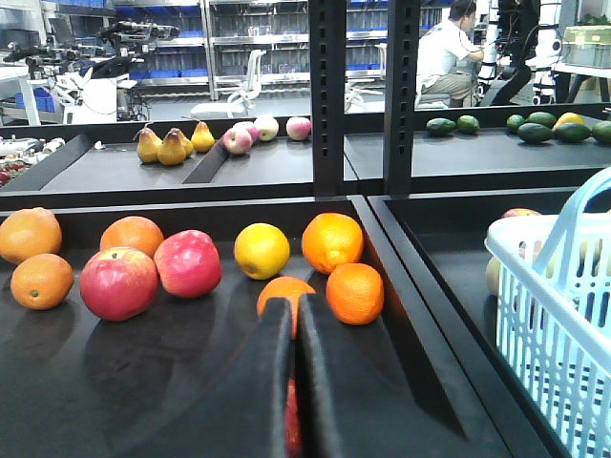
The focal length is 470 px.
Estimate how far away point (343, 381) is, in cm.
7.8
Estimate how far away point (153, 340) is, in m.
0.58
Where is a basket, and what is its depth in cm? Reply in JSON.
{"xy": [555, 286], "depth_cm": 37.5}
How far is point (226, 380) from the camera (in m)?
0.08
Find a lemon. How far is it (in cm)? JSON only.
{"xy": [262, 248], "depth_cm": 67.1}
